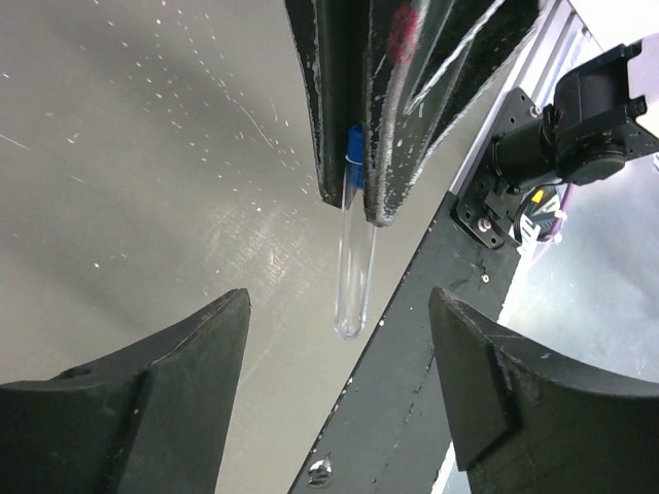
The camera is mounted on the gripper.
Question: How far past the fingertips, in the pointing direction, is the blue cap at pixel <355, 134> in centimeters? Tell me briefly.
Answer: Still 2.3 centimeters.

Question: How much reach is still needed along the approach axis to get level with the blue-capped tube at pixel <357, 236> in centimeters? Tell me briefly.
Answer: Approx. 0.9 centimeters.

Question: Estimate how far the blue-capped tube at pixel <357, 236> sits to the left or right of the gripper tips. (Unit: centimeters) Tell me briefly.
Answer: Just about 0.7 centimeters to the right.

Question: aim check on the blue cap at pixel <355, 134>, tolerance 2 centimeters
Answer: no

